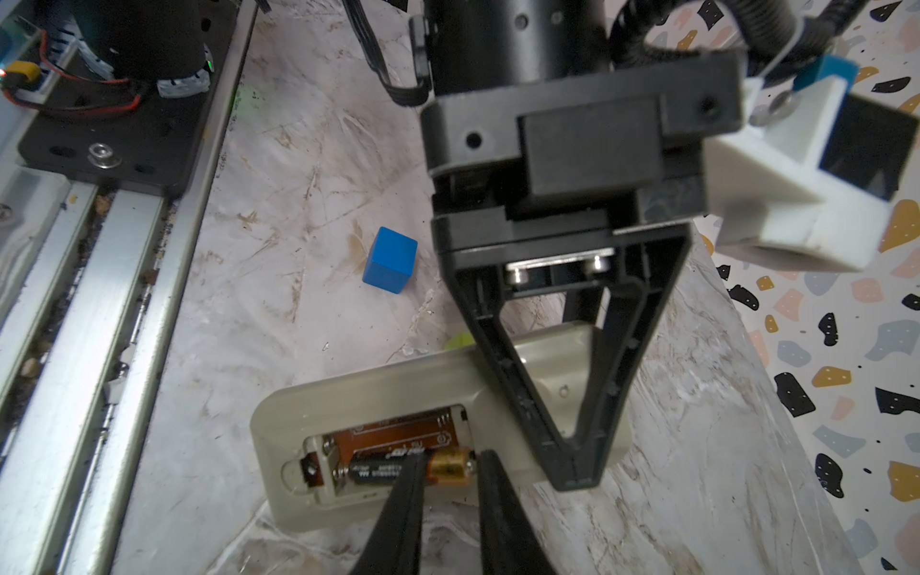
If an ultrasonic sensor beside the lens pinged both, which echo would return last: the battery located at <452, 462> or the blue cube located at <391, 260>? the blue cube
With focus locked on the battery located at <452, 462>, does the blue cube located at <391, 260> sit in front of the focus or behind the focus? behind the focus
